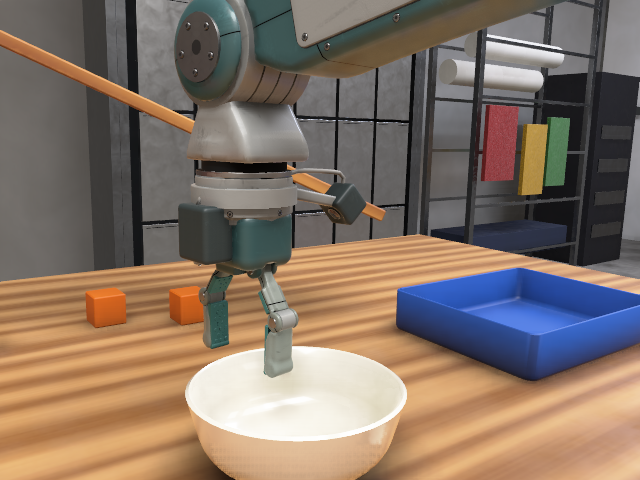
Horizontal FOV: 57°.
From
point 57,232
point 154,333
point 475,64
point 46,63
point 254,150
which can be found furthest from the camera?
point 475,64

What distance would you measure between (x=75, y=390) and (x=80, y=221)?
9.848 feet

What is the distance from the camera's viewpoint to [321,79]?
2974 millimetres

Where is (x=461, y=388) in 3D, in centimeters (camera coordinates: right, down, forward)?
(12.0, 12.6, 50.5)

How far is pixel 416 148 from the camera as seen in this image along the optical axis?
11.316ft

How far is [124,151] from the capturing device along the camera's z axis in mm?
2462

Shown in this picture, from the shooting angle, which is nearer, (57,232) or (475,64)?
(57,232)

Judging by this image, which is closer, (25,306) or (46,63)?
(46,63)

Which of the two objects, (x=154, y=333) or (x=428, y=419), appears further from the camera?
(x=154, y=333)

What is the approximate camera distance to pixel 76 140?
318.5 cm

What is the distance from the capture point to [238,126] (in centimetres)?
35.2

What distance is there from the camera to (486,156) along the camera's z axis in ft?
11.649

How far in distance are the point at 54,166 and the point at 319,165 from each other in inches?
55.18

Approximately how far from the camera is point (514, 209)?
5554 millimetres

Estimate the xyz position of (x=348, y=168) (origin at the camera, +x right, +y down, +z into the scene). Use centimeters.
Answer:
(15.2, -38.0, 316.4)

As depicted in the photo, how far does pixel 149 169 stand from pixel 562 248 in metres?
3.433

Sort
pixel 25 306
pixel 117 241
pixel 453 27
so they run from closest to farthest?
1. pixel 453 27
2. pixel 25 306
3. pixel 117 241

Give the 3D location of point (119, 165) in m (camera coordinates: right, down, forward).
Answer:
(-0.828, -0.308, 2.459)

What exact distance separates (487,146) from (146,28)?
2059 millimetres

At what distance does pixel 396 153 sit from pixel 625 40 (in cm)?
374.4

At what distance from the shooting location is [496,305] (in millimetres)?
746

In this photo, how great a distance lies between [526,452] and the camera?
404mm

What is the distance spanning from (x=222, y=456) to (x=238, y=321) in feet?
1.136
